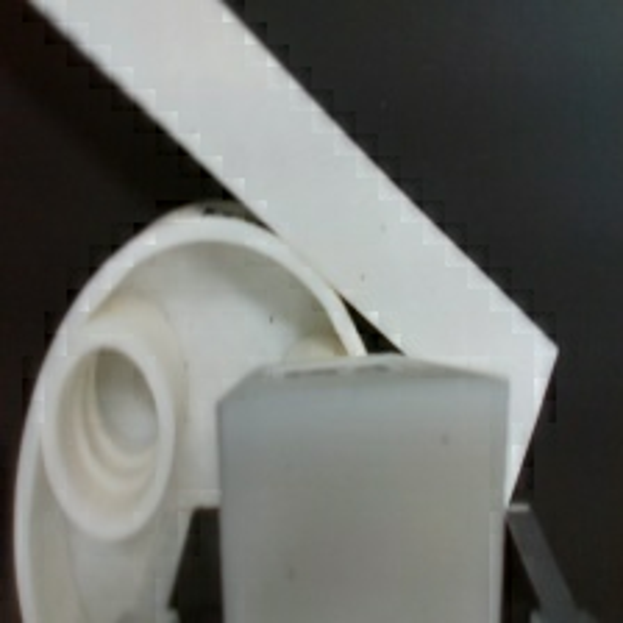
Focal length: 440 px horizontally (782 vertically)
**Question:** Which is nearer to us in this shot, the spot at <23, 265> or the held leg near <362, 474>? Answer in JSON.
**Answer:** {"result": "held leg near <362, 474>"}

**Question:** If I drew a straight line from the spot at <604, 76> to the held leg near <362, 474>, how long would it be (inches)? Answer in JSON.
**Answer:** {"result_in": 5.2}

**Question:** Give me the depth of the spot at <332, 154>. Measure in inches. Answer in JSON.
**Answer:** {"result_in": 4.3}

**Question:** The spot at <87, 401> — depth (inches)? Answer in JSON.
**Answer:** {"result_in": 4.9}

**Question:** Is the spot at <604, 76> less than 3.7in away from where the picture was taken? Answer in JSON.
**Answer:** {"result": false}

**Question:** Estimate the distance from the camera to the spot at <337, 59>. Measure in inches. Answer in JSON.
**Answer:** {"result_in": 5.4}

